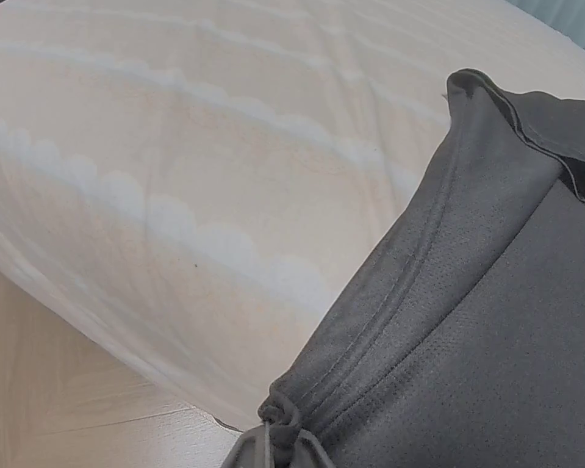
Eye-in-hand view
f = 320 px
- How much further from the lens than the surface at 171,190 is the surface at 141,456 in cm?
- 24.3 cm
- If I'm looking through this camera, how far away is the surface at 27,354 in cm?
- 41.6 cm
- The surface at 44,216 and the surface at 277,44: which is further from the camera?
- the surface at 277,44
